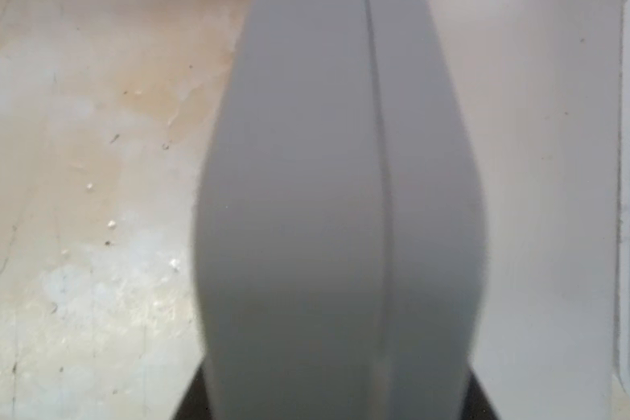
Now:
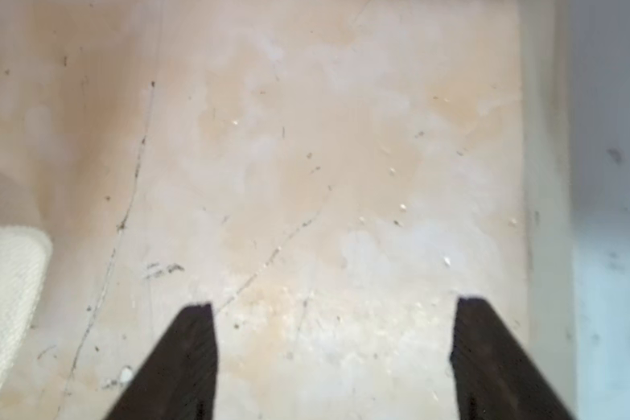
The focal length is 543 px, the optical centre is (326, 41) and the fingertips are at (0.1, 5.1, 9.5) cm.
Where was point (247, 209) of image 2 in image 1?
out of view
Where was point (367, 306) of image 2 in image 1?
[93, 344]
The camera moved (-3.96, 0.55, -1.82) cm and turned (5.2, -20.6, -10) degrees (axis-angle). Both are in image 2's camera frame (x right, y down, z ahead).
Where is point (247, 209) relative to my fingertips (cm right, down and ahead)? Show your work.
Match in image 1: out of view, so can't triangulate
Estimated depth ~ 19.5 cm
Right of the camera ~ -2.8 cm
Down from the camera ~ 5.6 cm
Offset = (right, down, depth) - fingertips = (-2.8, 5.6, 19.5) - (0.1, 5.1, 9.5) = (-2.9, 0.5, 10.0) cm
Between the fingers? no
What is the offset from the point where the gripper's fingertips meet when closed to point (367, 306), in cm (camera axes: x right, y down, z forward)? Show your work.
Match in image 1: (93, 344)
Lens distortion: small
Without the rotation = (93, 344) rotated by (-5.2, 20.6, 10) degrees = (245, 351)
Shift in x = 245 - 367 = -122 px
Pixels from centre = 245 - 326 = -81 px
Depth = (focal length * move right - pixels from centre * move ahead) / shift = (543 * (-3.96) - (-81) * (-1.82)) / (-122) = (-2150.28 - 147.42) / (-122) = -2297.7 / (-122) = 18.8 cm
Right of the camera ~ 1.4 cm
Down from the camera ~ 8.6 cm
Offset = (right, down, depth) - fingertips = (1.4, 8.6, 18.8) - (0.1, 5.1, 9.5) = (1.3, 3.5, 9.3) cm
Between the fingers? no
